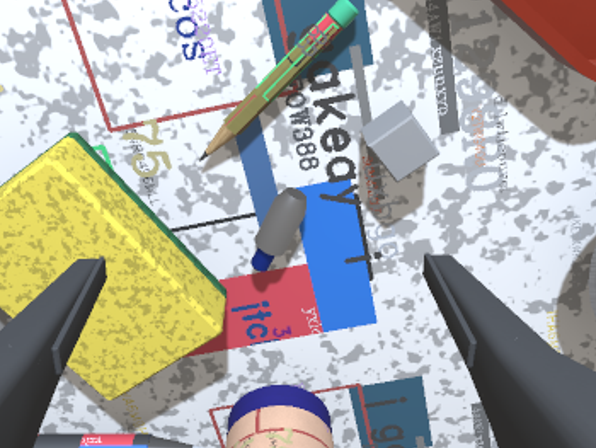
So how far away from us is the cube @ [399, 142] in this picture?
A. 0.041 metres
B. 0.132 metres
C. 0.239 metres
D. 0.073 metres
C.
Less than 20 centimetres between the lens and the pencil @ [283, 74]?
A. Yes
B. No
B.
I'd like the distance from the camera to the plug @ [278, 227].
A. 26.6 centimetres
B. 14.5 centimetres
A.
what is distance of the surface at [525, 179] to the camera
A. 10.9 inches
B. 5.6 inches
A.
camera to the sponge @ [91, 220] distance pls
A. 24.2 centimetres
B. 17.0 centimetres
A.
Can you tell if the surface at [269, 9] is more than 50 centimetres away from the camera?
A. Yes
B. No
B.
